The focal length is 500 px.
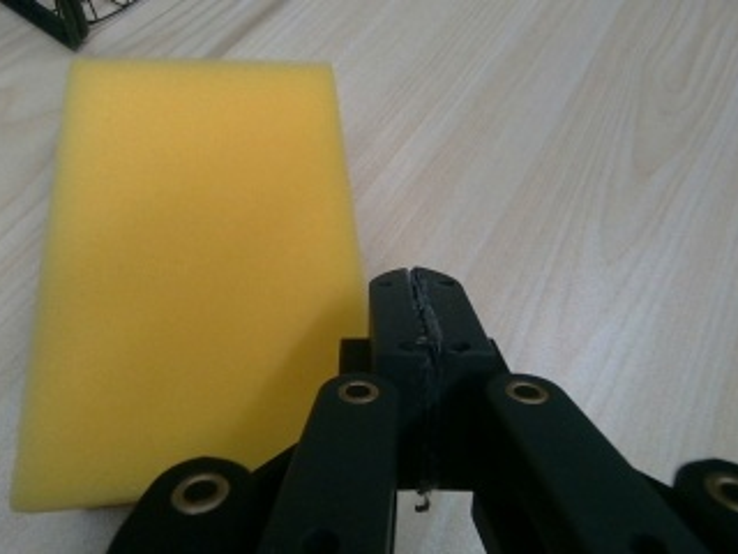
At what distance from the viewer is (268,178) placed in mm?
125

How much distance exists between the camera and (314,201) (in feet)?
0.408

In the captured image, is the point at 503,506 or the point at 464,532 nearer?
the point at 503,506

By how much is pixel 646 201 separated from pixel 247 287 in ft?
0.489

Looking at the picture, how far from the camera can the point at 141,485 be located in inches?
3.78

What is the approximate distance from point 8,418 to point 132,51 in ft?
0.401

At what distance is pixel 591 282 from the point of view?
0.539 ft

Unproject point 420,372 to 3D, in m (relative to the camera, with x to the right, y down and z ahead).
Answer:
(0.008, 0.015, 0.078)

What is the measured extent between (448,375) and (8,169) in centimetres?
14.4

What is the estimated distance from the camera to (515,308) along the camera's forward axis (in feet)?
0.510

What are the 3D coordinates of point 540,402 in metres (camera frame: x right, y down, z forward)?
(0.024, 0.017, 0.069)

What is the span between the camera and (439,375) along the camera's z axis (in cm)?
7.8

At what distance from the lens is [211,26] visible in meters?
0.180

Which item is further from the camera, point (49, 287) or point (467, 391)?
point (49, 287)

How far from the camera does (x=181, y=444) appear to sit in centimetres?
9.9

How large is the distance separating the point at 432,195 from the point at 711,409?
0.109m

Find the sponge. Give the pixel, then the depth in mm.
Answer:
(187, 266), 113 mm

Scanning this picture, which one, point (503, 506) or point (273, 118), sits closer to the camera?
point (503, 506)
